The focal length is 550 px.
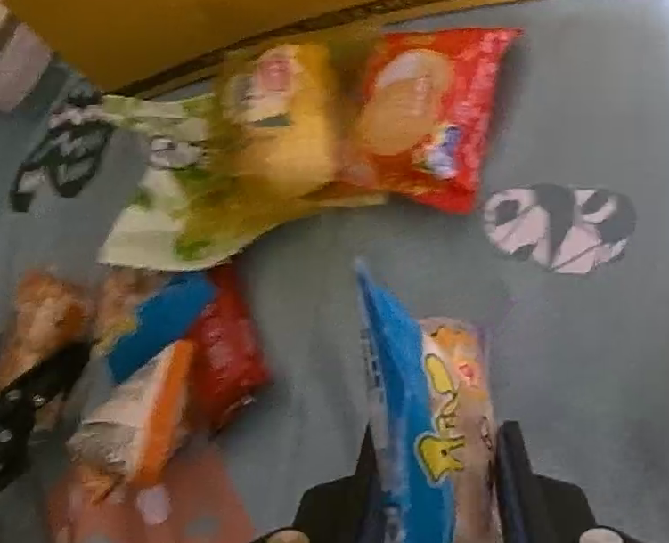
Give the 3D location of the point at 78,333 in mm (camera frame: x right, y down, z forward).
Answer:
(-131, 29, 256)

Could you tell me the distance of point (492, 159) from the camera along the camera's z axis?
186 millimetres

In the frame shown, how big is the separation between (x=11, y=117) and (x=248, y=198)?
0.400 metres

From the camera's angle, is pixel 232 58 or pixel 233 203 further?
pixel 232 58

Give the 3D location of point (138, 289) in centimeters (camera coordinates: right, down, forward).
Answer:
(-8.4, 0.7, 22.4)

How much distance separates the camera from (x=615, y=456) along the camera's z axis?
0.128 meters

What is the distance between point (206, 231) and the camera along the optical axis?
0.664ft

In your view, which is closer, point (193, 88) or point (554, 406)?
point (554, 406)

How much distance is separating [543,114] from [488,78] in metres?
0.024

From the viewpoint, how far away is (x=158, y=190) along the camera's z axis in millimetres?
203

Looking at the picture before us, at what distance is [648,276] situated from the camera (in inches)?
5.63

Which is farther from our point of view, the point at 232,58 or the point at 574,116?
the point at 232,58

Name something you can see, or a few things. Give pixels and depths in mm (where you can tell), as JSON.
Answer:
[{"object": "green bag", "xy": [177, 200], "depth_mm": 204}, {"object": "red bag", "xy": [430, 114], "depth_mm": 181}, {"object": "yellow bag", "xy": [277, 120], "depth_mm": 186}, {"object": "blue snack bag", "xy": [444, 433]}]

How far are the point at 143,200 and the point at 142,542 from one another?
13.8 cm

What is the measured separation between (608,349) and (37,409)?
24.0 cm

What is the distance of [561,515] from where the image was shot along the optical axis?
0.080m

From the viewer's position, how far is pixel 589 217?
6.30 inches

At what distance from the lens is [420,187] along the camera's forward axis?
18.2 cm
